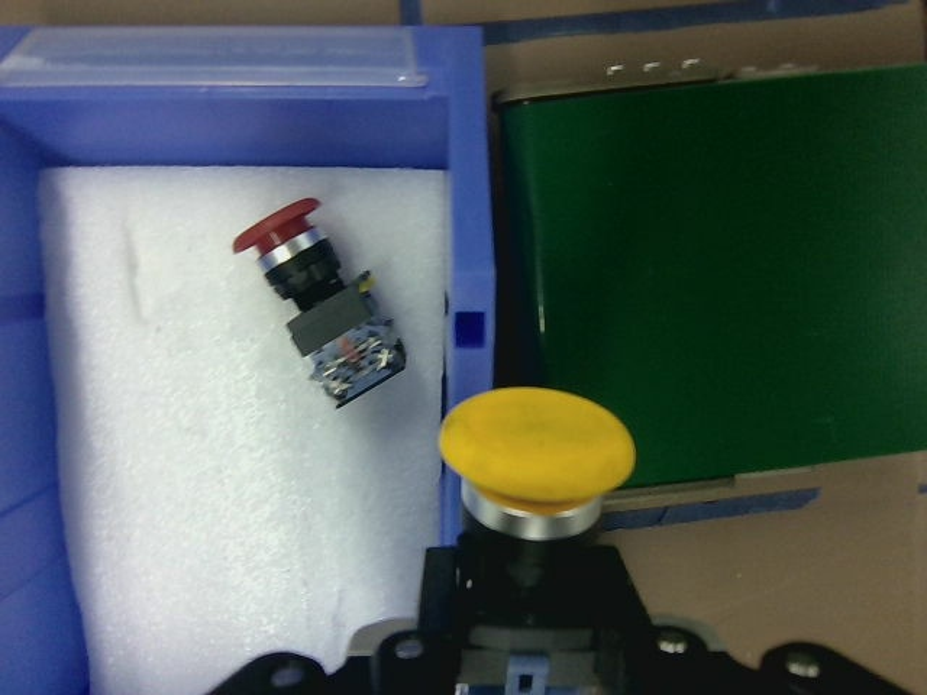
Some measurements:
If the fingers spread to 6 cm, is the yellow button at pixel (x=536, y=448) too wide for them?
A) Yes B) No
B
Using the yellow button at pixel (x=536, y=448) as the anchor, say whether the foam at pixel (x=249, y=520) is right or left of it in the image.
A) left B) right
A
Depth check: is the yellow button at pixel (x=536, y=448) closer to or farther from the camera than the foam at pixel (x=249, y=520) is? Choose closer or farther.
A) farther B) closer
B
